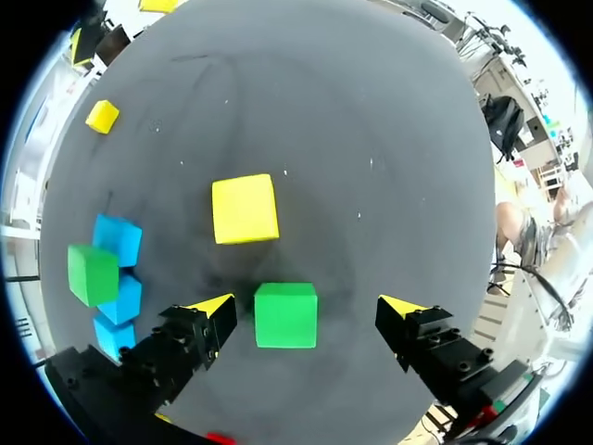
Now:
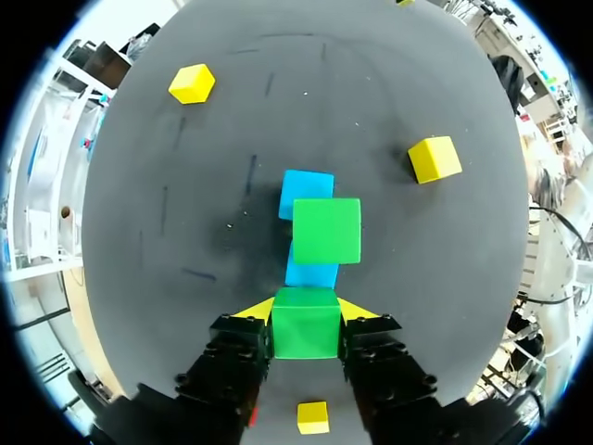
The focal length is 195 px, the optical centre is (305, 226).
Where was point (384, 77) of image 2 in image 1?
[251, 96]
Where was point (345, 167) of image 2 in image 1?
[157, 213]
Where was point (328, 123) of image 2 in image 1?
[160, 163]
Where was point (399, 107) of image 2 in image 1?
[248, 134]
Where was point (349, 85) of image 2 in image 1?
[200, 114]
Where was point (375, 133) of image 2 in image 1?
[198, 173]
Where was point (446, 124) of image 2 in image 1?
[326, 153]
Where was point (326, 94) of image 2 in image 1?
[173, 128]
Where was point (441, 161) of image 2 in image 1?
[228, 218]
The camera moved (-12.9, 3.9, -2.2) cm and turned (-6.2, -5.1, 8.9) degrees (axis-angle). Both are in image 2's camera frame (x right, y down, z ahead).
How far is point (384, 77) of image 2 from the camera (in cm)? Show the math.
In image 1: (251, 96)
Lens distortion: too large to triangulate
Estimated depth ≈ 14.2 cm
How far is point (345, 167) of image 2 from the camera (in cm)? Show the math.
In image 1: (157, 213)
Lens distortion: too large to triangulate
Estimated depth ≈ 14.3 cm
